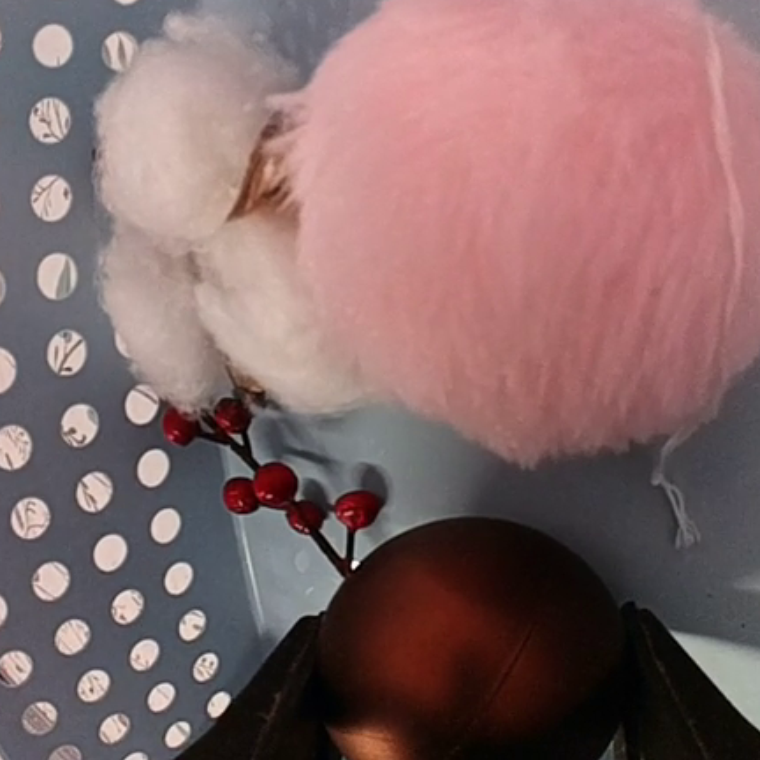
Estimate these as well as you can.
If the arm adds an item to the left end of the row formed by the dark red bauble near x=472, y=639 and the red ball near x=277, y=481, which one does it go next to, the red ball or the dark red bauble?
the red ball
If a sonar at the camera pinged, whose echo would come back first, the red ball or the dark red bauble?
the dark red bauble
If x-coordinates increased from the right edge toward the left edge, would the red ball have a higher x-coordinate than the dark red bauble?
yes
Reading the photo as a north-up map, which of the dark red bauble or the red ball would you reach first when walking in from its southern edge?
the dark red bauble
